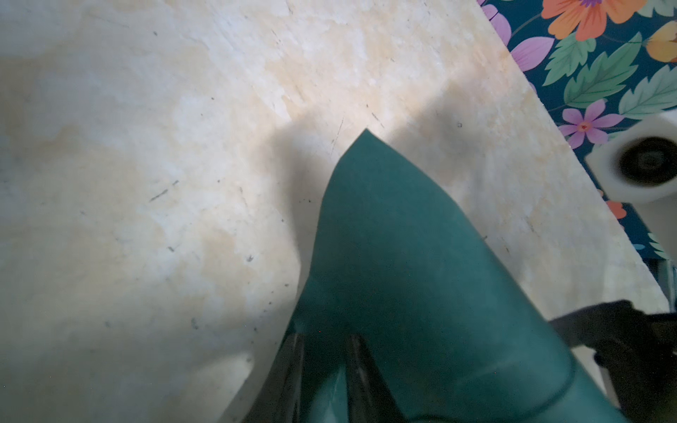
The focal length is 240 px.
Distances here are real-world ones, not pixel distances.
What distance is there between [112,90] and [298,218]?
0.083 metres

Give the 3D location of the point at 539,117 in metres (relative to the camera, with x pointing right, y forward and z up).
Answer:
(0.231, 0.259, 0.097)

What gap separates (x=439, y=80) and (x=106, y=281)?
227mm

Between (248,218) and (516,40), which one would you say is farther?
(516,40)

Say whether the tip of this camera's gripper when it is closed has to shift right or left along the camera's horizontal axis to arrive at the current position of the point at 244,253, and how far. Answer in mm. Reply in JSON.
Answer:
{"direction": "left", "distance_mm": 34}

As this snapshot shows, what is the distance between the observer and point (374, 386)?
0.066 m

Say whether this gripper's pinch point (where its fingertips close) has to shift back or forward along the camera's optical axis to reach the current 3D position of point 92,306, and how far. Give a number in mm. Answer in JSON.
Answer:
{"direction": "back", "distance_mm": 22}

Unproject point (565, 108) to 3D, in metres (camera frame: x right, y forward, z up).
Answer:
(0.342, 0.342, 0.141)

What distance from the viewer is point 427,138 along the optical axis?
163mm

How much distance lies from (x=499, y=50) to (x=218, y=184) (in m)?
0.319

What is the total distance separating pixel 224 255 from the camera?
9.1cm

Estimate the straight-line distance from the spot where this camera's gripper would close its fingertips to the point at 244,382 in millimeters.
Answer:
33

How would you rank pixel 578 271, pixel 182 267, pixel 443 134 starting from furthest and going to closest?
1. pixel 578 271
2. pixel 443 134
3. pixel 182 267

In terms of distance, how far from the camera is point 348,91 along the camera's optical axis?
0.140m

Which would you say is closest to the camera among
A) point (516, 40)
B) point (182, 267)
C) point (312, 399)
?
point (312, 399)

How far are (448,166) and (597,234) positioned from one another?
0.225 m

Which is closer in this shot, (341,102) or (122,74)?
(122,74)

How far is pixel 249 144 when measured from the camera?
10.5 cm

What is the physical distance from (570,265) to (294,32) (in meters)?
0.285

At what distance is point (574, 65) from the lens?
314 millimetres

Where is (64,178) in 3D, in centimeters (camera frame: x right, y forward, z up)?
(-8.6, 7.7, 1.0)

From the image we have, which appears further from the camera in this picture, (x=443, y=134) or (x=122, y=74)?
(x=443, y=134)

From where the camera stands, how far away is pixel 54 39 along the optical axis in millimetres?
84

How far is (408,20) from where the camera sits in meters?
0.186

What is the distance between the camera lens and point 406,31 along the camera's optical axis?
0.182 meters

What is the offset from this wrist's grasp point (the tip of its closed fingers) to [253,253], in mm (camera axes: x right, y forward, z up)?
(-31, 1, 35)

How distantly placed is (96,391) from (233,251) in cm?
5.2
